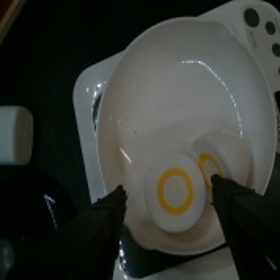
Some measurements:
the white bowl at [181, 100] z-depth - 7.4 inches.
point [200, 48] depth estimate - 7.2 inches.
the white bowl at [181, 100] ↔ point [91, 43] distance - 4.8 inches.
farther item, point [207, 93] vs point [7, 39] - Point [7, 39].
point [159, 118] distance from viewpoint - 7.5 inches.
